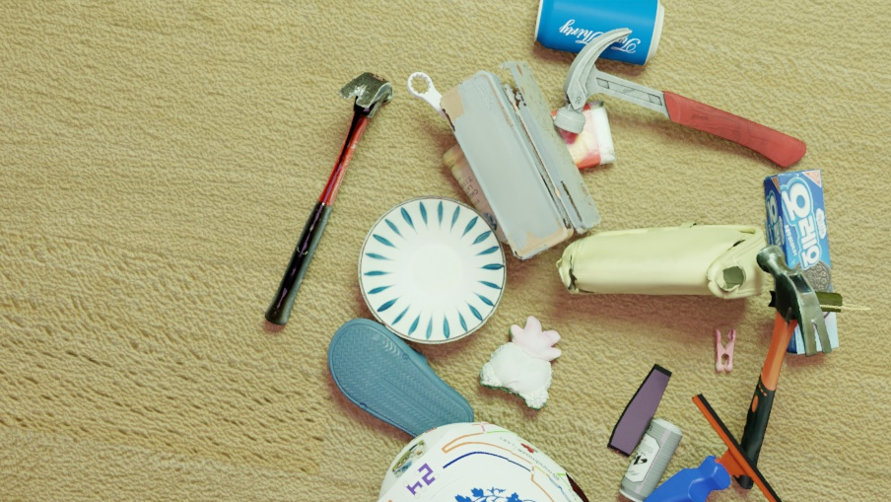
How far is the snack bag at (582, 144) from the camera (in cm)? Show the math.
Edges: (583, 111), (615, 159)
Actual size across the line of sight ≈ 7.1 cm
Size in the image = √((615 - 583)² + (159 - 111)²) = 58 px
Focal length ≈ 900 px
Distance = focal length × actual size / size in the image = 900 × 7.1 / 58 = 110.2 cm
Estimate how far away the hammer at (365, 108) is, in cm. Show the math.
Edges: (380, 76), (265, 320)
Actual size across the line of sight ≈ 32.5 cm
Size in the image = √((380 - 265)² + (320 - 76)²) = 270 px
Distance = focal length × actual size / size in the image = 900 × 32.5 / 270 = 108.3 cm
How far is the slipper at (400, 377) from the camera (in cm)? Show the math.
Edges: (344, 323), (472, 421)
Actual size across the line of sight ≈ 20.3 cm
Size in the image = √((472 - 344)² + (421 - 323)²) = 161 px
Distance = focal length × actual size / size in the image = 900 × 20.3 / 161 = 113.5 cm
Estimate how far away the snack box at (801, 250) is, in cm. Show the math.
Edges: (784, 173), (804, 353)
Actual size across the line of sight ≈ 22.8 cm
Size in the image = √((804 - 784)² + (353 - 173)²) = 181 px
Distance = focal length × actual size / size in the image = 900 × 22.8 / 181 = 113.4 cm
